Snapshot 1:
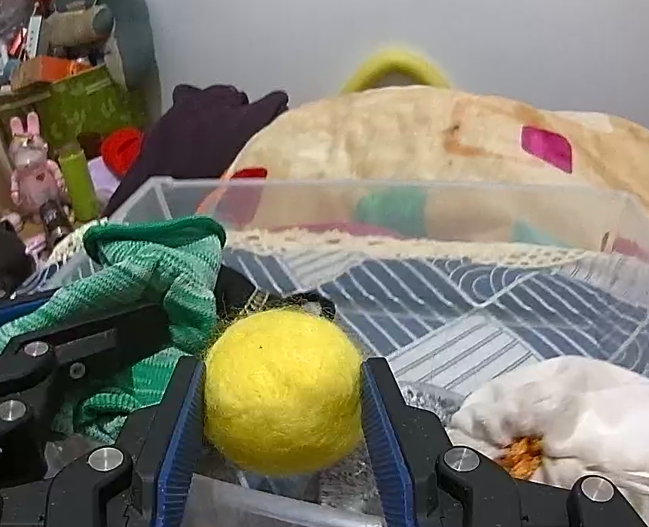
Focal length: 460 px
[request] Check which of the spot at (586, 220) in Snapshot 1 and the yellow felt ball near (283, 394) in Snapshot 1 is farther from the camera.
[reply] the spot at (586, 220) in Snapshot 1
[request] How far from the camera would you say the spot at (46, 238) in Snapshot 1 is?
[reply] ~32.1 inches
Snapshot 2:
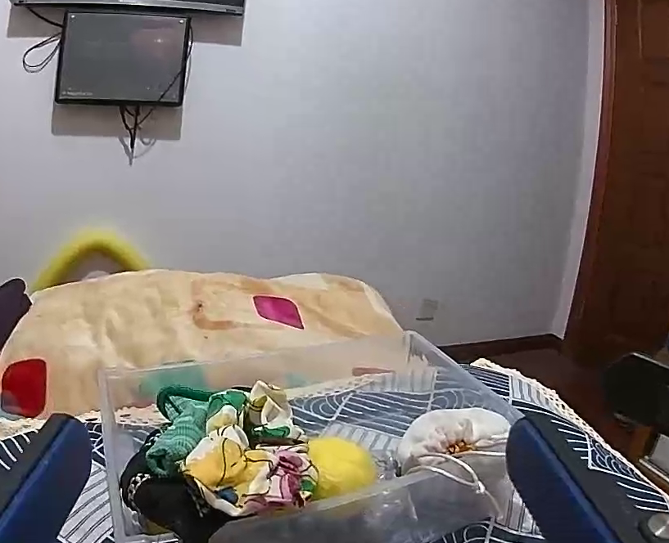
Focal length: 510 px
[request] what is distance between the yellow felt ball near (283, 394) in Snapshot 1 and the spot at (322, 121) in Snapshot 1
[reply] ~26.1 inches
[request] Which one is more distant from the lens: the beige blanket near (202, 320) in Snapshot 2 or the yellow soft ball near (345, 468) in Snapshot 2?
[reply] the beige blanket
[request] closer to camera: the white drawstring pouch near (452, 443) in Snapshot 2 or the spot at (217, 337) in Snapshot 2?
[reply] the white drawstring pouch near (452, 443) in Snapshot 2
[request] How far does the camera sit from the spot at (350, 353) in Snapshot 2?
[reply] ~16.0 inches
